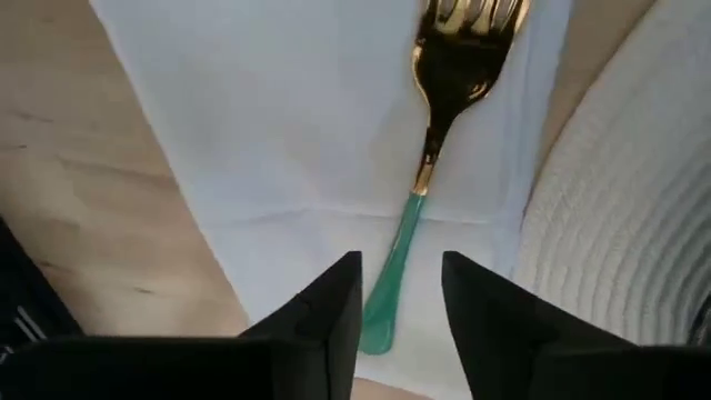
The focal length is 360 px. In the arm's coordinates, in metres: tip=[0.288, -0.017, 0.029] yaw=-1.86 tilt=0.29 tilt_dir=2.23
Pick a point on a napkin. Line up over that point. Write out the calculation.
Napkin: pixel (278, 132)
Going straight down, the gripper lands at: (401, 203)
Gap right in the picture ~ -0.048 m
Gap up in the picture ~ 0.023 m
Picture right, in the arm's axes = (cos(yaw), sin(yaw)) = (cos(-1.86), sin(-1.86)) = (-0.285, -0.958)
Picture up, in the arm's axes = (-sin(yaw), cos(yaw)) = (0.958, -0.285)
Move = gap right * picture right + gap up * picture up = -0.048 * (-0.285, -0.958) + 0.023 * (0.958, -0.285) = (0.036, 0.039) m
Target = tip + move = (0.288, -0.017) + (0.036, 0.039) = (0.324, 0.022) m
Distance to move = sqrt(0.036**2 + 0.039**2) = 0.053 m
Lined up before moving (within 0.02 m)? 0.053 >= 0.02, so no
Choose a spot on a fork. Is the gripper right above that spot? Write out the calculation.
Fork: pixel (428, 167)
Going straight down, the gripper lands at: (401, 203)
Gap right in the picture ~ 0.009 m
Gap up in the picture ~ 0.016 m
Picture right, in the arm's axes = (cos(yaw), sin(yaw)) = (cos(-1.86), sin(-1.86)) = (-0.285, -0.958)
Picture up, in the arm's axes = (-sin(yaw), cos(yaw)) = (0.958, -0.285)
Move = gap right * picture right + gap up * picture up = 0.009 * (-0.285, -0.958) + 0.016 * (0.958, -0.285) = (0.013, -0.013) m
Target = tip + move = (0.288, -0.017) + (0.013, -0.013) = (0.301, -0.030) m
Distance to move = sqrt(0.013**2 + (-0.013)**2) = 0.018 m
Lined up (within 0.02 m)? 0.018 < 0.02, so yes
